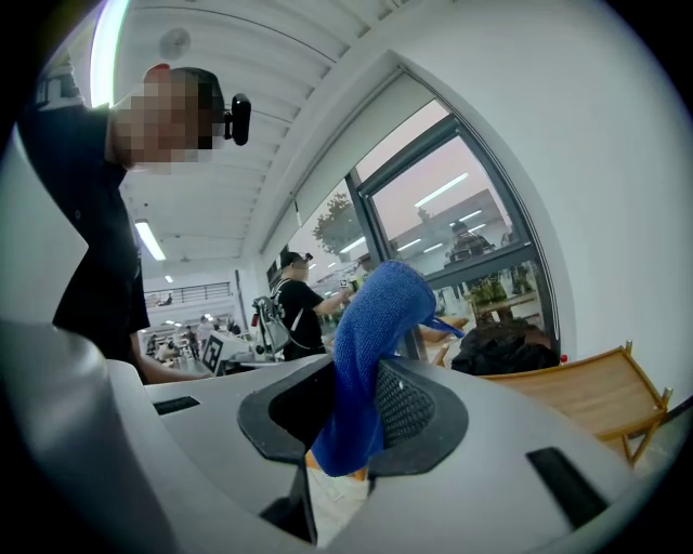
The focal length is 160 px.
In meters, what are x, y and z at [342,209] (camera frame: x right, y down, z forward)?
(-0.102, -0.598, 1.414)

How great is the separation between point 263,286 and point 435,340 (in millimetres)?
3047

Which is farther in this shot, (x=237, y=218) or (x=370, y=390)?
(x=237, y=218)

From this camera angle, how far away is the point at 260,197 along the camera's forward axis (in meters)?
2.061

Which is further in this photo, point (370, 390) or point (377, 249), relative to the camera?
point (377, 249)

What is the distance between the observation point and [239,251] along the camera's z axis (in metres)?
3.276

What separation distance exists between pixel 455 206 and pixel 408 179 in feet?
1.190

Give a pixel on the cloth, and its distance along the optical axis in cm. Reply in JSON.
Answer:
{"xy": [374, 346], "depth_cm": 8.9}

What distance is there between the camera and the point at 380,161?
3.456ft

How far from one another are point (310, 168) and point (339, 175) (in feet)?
1.688

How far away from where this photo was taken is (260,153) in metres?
1.449

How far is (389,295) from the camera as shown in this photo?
0.094 metres

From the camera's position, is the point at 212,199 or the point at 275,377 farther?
the point at 212,199

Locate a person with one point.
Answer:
(287, 303)

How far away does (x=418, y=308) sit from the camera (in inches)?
3.75

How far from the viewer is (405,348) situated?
103.5cm

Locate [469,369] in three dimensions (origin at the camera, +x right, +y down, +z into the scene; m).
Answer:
(0.498, 0.407, 0.563)

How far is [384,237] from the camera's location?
3.754 ft

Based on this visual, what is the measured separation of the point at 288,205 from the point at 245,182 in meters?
0.669

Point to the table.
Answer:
[590, 395]
